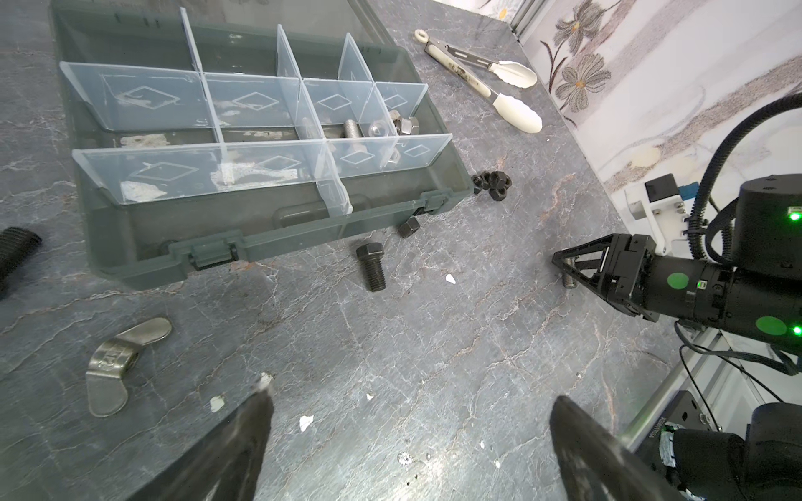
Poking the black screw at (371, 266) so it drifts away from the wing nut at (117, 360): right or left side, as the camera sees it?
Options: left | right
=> left
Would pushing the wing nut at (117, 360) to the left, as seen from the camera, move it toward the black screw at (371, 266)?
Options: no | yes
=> no
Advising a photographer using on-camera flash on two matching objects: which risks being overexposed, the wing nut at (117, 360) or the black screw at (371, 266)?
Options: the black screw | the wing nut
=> the wing nut
